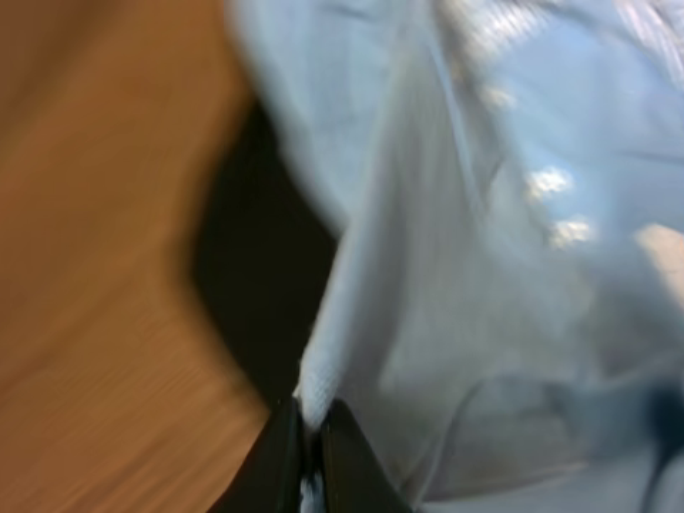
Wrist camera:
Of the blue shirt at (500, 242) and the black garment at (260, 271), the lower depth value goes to the blue shirt.
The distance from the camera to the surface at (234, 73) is twenty-four centimetres.
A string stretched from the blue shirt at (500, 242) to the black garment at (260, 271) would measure eleven centimetres.
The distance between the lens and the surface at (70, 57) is thirty centimetres.
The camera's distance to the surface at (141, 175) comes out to twenty-six centimetres.
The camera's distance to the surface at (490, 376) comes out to sixteen centimetres.
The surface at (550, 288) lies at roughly sixteen centimetres from the camera.
